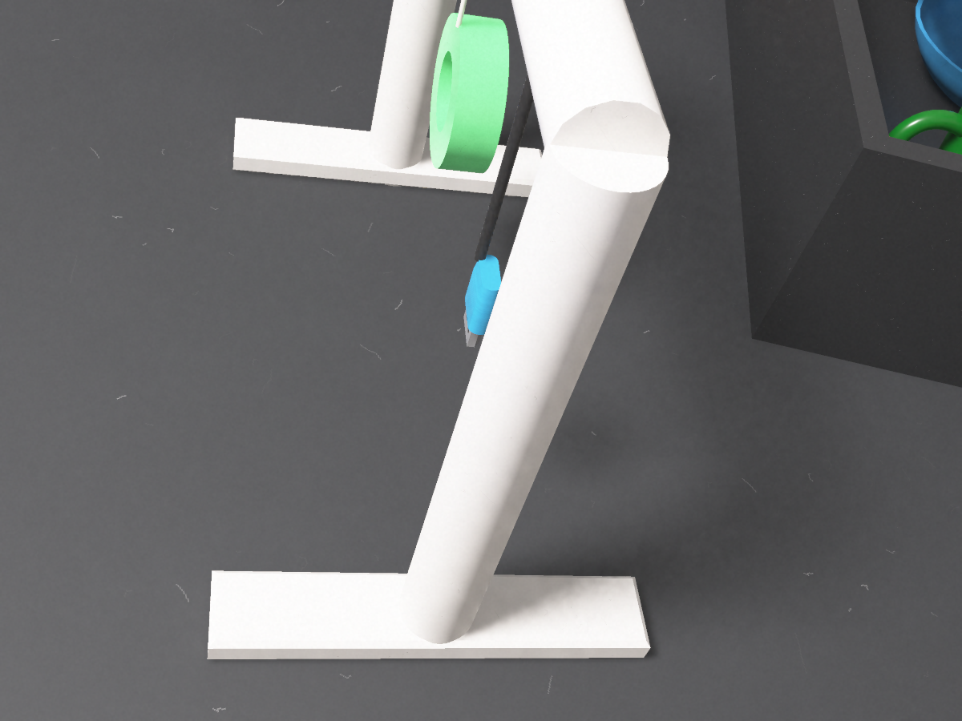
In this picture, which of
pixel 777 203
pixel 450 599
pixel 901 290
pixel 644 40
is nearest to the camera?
pixel 450 599

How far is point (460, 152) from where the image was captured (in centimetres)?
43.9

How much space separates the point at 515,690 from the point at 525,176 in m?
0.28

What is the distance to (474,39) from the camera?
1.404 feet

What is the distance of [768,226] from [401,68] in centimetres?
20.0

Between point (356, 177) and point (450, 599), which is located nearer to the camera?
point (450, 599)

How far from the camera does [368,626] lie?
0.40 meters

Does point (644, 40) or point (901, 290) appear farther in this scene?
point (644, 40)

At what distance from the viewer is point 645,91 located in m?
0.25

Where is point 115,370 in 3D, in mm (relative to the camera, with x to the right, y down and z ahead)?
(-150, 4, 461)

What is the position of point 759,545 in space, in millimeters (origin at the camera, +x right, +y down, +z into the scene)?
(117, 78, 473)

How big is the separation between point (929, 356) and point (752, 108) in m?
0.18

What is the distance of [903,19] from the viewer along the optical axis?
2.647ft

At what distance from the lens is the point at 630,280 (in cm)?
56.5

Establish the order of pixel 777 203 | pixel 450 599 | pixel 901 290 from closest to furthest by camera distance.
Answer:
pixel 450 599 → pixel 901 290 → pixel 777 203

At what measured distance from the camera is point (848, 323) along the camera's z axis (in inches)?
21.32

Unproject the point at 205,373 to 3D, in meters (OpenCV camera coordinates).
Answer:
(-0.115, 0.006, 0.470)

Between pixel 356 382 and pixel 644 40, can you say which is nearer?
pixel 356 382

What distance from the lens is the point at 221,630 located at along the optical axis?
1.263 feet

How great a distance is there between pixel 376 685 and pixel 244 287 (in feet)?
0.65

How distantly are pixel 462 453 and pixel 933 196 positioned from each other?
0.27 m

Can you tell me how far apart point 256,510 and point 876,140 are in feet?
0.97

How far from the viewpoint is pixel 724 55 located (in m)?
0.73
